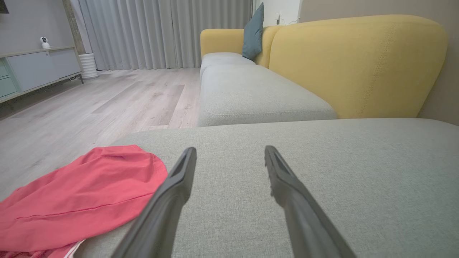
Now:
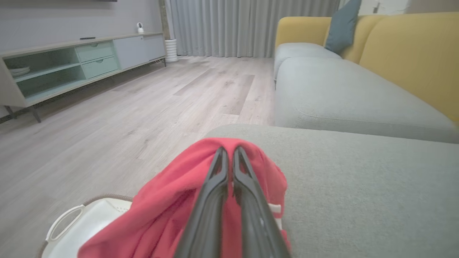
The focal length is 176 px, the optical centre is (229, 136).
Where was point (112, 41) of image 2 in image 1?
[4, 59]
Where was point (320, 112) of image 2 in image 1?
[226, 110]
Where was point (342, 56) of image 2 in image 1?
[256, 62]
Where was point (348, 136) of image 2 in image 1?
[239, 126]
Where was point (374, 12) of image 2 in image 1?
[277, 23]
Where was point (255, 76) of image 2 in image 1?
[185, 85]
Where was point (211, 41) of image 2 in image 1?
[136, 54]
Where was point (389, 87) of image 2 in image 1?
[285, 83]
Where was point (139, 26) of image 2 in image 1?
[43, 41]
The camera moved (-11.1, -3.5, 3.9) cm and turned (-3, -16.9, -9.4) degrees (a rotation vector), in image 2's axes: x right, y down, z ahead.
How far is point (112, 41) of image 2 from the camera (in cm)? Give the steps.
Same point in image 1: (4, 59)
Lens distortion: too large to triangulate
Depth: about 183.2 cm
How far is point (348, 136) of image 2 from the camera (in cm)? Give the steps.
Same point in image 1: (239, 126)
Lens distortion: small
Without the rotation = (239, 126) rotated by (3, 16.9, 9.4) degrees = (296, 122)
Disparity in x = 296 - 348 = -52 px
Pixels from centre = 296 - 229 = 67 px
Depth = (focal length * move right - pixels from centre * move ahead) / disparity = (176 * (-11.1) - 67 * 3.9) / (-52) = (-1953.6 - 261.3) / (-52) = -2214.9 / (-52) = 42.6 cm
